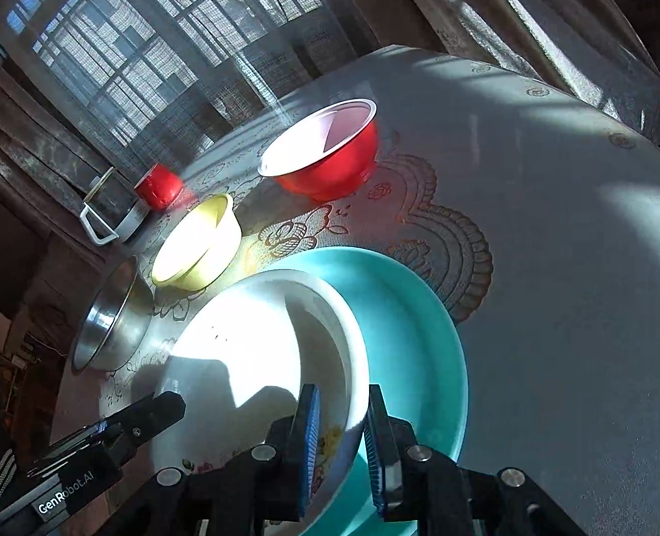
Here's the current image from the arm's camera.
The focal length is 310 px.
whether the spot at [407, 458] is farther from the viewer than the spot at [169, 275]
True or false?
False.
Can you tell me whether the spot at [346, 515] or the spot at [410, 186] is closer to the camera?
The spot at [346, 515].
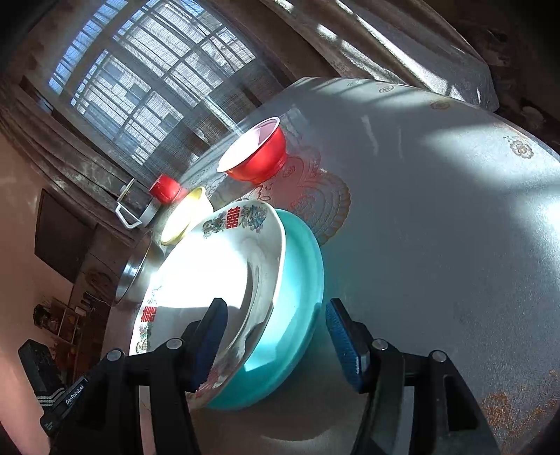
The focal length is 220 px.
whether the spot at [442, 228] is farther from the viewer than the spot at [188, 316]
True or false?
False.
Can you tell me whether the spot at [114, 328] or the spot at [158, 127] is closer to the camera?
The spot at [114, 328].
